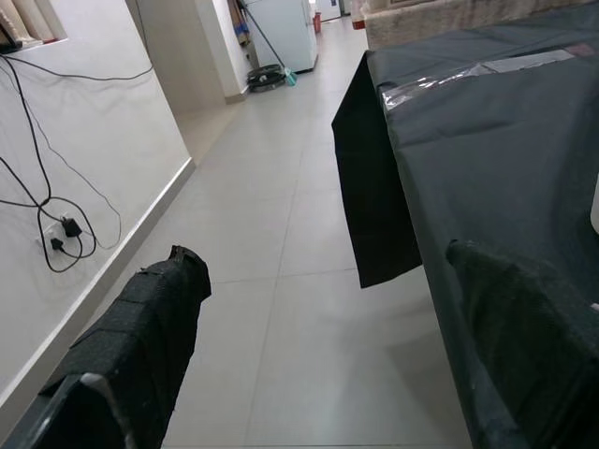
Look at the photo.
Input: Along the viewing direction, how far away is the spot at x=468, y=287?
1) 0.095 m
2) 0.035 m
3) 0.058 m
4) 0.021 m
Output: 1)
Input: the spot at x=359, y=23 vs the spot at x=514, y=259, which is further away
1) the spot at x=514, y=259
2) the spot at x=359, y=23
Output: 2)
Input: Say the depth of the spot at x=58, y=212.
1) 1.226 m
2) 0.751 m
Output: 1)
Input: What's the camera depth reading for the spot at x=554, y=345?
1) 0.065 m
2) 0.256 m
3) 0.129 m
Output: 1)
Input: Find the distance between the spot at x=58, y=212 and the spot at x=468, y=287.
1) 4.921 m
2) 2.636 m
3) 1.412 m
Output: 3)
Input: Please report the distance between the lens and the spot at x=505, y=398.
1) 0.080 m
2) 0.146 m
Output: 1)
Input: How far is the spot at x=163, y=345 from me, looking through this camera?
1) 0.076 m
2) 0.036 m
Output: 1)
